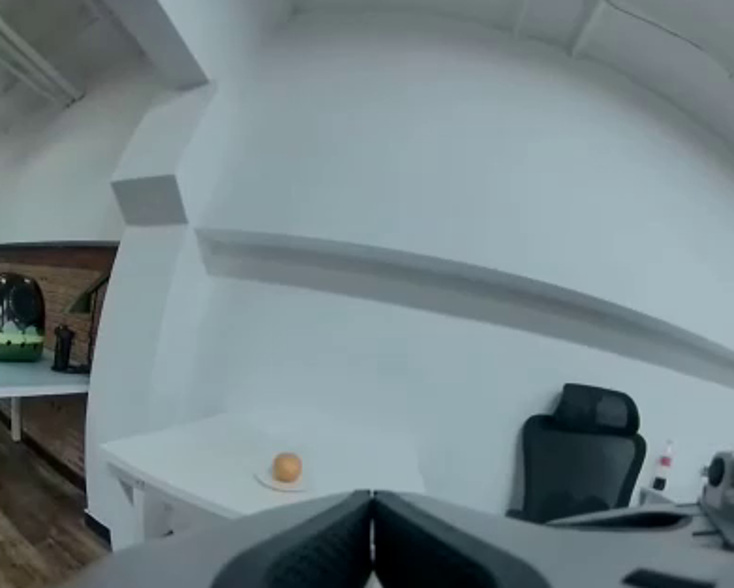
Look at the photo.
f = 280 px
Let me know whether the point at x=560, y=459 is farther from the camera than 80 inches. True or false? false
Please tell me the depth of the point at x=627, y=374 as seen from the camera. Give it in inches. 37.3
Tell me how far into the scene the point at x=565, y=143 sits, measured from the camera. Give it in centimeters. 106.9
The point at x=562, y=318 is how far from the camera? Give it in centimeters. 103.8
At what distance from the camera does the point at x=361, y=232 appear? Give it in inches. 39.9
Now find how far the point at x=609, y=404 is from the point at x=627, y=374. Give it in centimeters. 28.1
